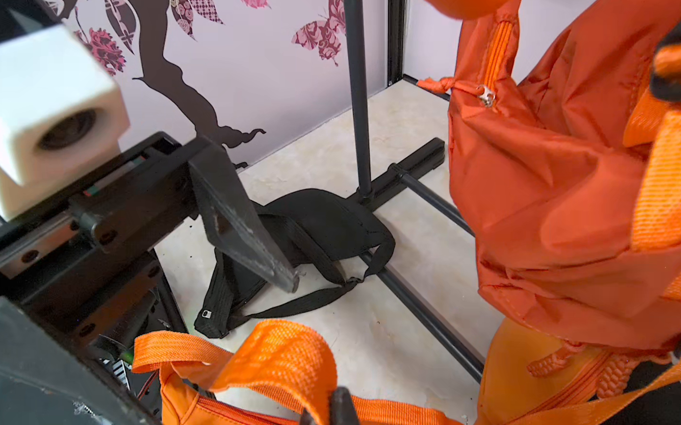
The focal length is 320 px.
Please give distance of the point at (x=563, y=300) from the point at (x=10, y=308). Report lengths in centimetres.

Just about 28.0 cm.

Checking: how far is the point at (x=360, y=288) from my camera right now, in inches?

That's 19.6 in.

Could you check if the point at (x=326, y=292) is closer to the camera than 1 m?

yes

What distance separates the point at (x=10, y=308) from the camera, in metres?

Estimated at 0.111 m.

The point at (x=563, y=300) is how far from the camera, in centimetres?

It's 21.0 cm away.

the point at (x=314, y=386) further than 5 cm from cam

yes

